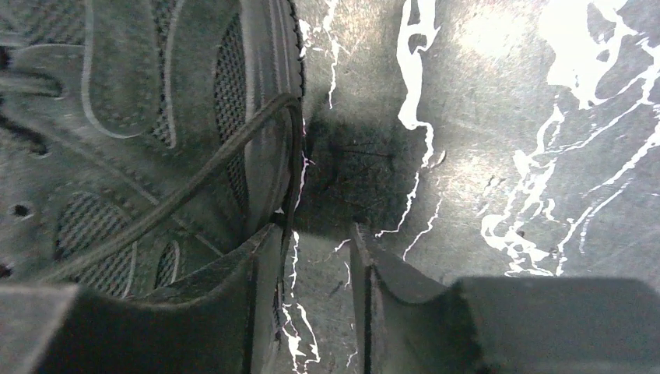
Prompt: How far off is the thin black shoelace @ (143, 225) from the hand's fingertips? (Unit: inches) Just the number.
Response: 3

